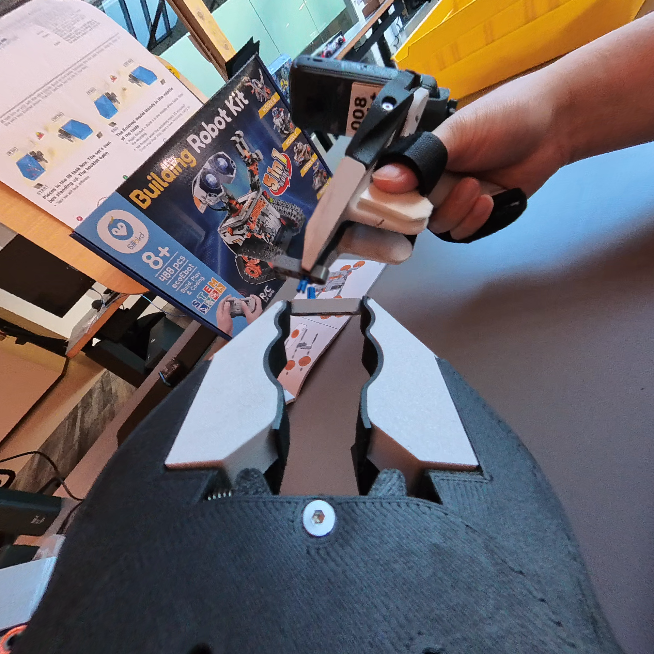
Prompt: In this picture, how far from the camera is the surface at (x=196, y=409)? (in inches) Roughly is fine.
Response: 3

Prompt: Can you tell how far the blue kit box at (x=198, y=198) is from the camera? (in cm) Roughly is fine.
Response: 34

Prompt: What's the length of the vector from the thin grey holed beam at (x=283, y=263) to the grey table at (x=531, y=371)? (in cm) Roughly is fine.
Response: 16

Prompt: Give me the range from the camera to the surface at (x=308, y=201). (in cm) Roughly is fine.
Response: 44

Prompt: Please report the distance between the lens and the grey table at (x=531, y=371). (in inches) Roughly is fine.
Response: 7

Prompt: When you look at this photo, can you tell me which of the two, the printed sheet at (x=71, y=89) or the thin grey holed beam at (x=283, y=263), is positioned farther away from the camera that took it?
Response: printed sheet

